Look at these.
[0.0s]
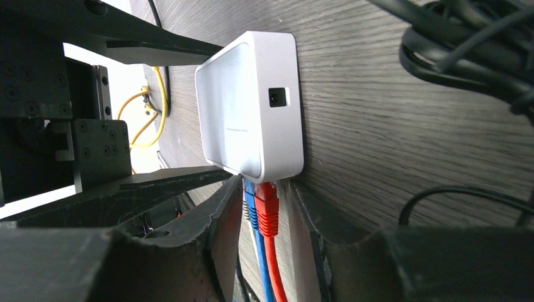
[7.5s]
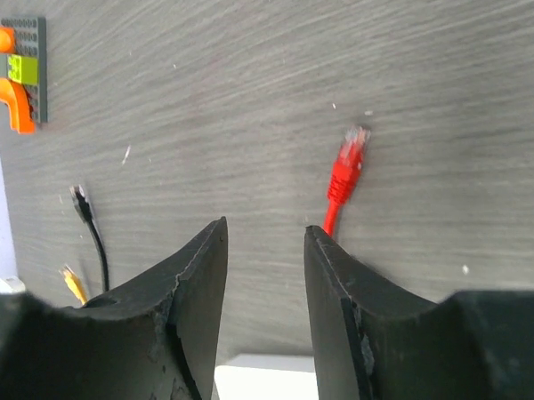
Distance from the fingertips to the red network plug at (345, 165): 8.0 centimeters.
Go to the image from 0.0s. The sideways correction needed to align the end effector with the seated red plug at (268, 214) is 0.3 centimeters right.
